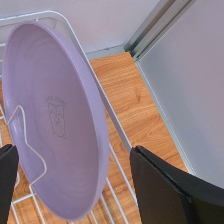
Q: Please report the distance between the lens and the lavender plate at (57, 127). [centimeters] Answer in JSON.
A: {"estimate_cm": 26.8}
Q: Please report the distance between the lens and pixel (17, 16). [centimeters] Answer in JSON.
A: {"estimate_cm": 28.5}
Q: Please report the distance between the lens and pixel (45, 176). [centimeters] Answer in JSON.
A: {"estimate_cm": 27.9}
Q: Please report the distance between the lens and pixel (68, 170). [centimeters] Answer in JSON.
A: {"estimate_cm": 24.5}
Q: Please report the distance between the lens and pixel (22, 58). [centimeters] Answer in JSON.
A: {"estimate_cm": 27.3}
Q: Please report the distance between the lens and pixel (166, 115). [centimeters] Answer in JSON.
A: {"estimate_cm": 49.2}
